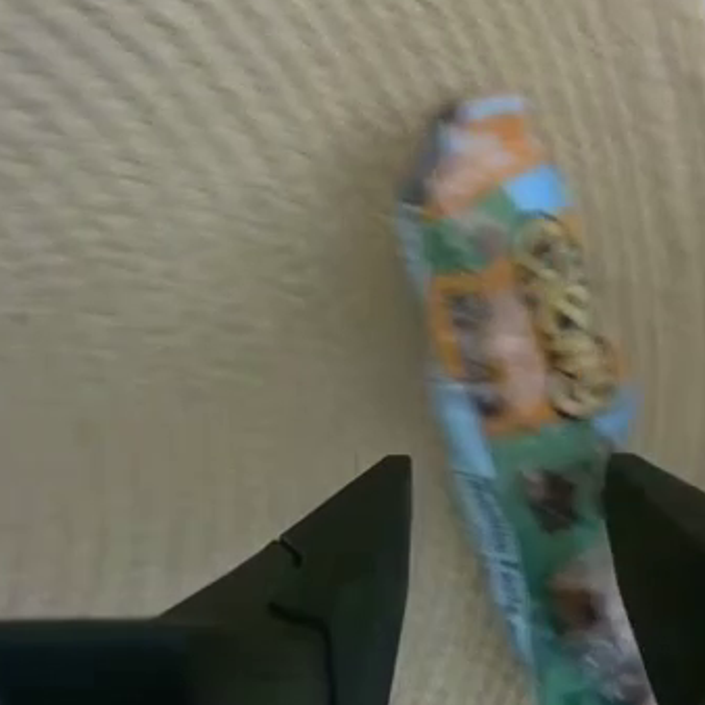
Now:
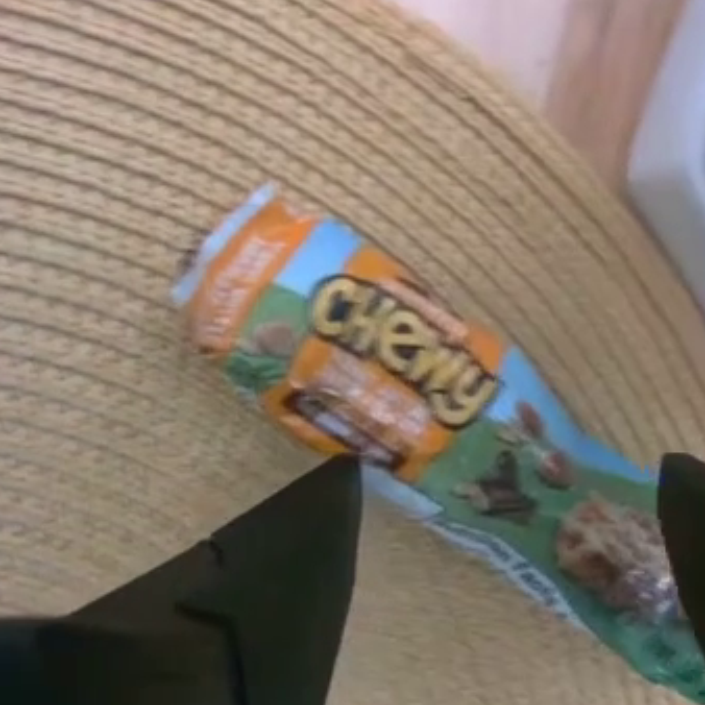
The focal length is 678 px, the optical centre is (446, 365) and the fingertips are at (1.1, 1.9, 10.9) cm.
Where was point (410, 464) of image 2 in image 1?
[503, 420]
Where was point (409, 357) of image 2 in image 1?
[563, 329]
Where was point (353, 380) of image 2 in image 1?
[510, 317]
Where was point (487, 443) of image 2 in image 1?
[578, 445]
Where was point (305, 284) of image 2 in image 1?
[524, 205]
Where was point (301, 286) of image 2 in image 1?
[519, 204]
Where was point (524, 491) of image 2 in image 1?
[576, 504]
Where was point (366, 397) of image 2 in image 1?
[510, 338]
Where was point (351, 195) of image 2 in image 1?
[575, 158]
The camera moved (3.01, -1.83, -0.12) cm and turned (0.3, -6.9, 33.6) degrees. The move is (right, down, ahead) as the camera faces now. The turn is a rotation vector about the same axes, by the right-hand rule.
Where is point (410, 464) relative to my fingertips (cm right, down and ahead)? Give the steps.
Match in image 1: (503, 420)
Lens distortion: small
Corrected for the turn = (503, 420) rotated by (-0.3, 6.9, -33.6) degrees = (604, 359)
Disparity in x = 604 - 410 = 194 px
Pixels from centre = 604 - 446 = 158 px
Depth = (focal length * move right - pixels from centre * move ahead) / disparity = (678 * 3.01 - 158 * (-0.12)) / 194 = (2040.78 - (-18.96)) / 194 = 2059.74 / 194 = 10.6 cm
Right of the camera = (x - centre x) * depth / focal length = (410 - 446) * 10.6 / 678 = -0.6 cm
Down from the camera = (y - centre y) * depth / focal length = (464 - 365) * 10.6 / 678 = 1.5 cm
Offset = (right, down, depth) - fingertips = (-0.6, 1.5, 10.6) - (1.1, 1.9, 10.9) = (-1.7, -0.4, -0.3) cm
Would the fingertips close on that exact spot? yes
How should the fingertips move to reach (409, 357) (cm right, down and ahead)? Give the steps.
Match in image 1: (563, 329)
Lens distortion: small
Corrected for the turn = (563, 329) rotated by (-0.3, 6.9, -33.6) degrees = (605, 248)
Disparity in x = 605 - 409 = 196 px
Pixels from centre = 605 - 446 = 159 px
Depth = (focal length * move right - pixels from centre * move ahead) / disparity = (678 * 3.01 - 159 * (-0.12)) / 196 = (2040.78 - (-19.08)) / 196 = 2059.86 / 196 = 10.5 cm
Right of the camera = (x - centre x) * depth / focal length = (409 - 446) * 10.5 / 678 = -0.6 cm
Down from the camera = (y - centre y) * depth / focal length = (357 - 365) * 10.5 / 678 = -0.1 cm
Offset = (right, down, depth) - fingertips = (-0.6, -0.1, 10.5) - (1.1, 1.9, 10.9) = (-1.7, -2.0, -0.4) cm
Would the fingertips close on that exact spot? no
